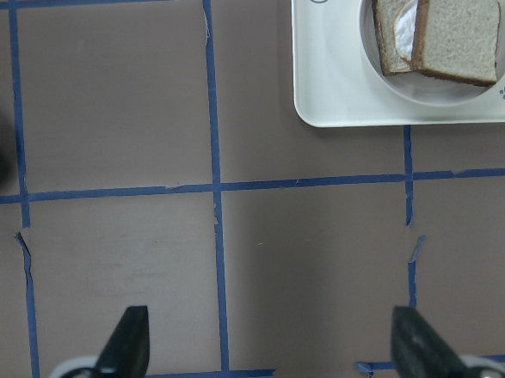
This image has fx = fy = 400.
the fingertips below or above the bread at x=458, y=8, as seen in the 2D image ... below
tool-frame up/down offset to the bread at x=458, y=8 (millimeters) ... 209 up
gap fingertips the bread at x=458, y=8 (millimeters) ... 443
